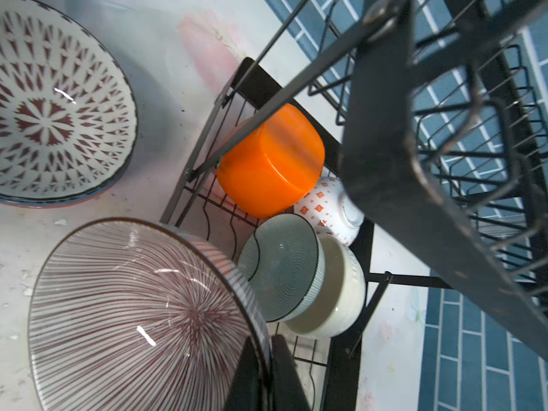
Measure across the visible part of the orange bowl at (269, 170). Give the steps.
Actual span ~ 12.0 cm
Edges: (234, 201), (316, 131)
Span in pixels = sqrt((316 - 234)**2 + (201 - 131)**2) = 108 px
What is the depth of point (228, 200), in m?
0.305
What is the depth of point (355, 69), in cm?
7.1
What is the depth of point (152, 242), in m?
0.110
